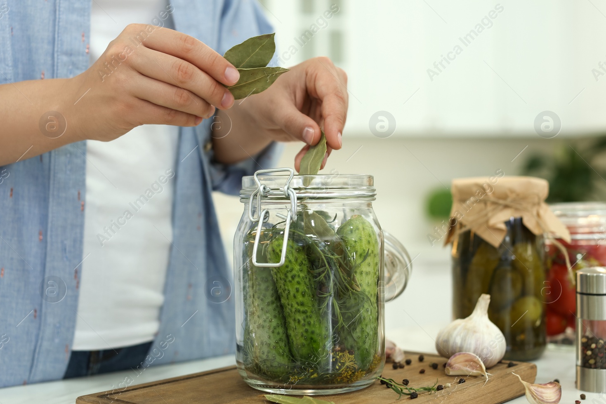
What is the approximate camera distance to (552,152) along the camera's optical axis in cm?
361

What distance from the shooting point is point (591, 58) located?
3141 mm

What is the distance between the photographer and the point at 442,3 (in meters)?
2.84

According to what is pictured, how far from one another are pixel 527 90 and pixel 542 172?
0.53m

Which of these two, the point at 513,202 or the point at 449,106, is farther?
the point at 449,106

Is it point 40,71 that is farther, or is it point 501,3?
point 501,3

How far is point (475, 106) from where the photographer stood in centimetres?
302

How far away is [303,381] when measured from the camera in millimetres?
570

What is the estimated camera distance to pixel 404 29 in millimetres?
2748

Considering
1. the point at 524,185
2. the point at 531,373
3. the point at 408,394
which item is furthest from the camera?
the point at 524,185

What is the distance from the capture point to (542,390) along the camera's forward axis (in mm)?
613

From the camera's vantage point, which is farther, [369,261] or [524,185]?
[524,185]

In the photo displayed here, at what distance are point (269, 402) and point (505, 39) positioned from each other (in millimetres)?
2937

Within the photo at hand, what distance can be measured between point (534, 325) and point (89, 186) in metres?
0.66

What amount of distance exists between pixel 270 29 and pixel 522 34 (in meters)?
2.48

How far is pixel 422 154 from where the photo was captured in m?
3.27

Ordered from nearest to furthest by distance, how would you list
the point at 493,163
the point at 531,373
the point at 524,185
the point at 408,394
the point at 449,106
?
the point at 408,394, the point at 531,373, the point at 524,185, the point at 449,106, the point at 493,163

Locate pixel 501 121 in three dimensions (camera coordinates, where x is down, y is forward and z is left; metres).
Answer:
(-0.43, 3.09, -1.05)

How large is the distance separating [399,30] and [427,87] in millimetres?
325

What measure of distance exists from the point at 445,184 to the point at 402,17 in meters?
1.03

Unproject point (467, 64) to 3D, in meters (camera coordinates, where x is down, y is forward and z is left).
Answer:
(-0.71, 3.00, -0.84)

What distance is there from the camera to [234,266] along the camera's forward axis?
0.64m

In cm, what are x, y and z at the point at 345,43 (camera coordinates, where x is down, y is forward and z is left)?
(-72, 264, -19)
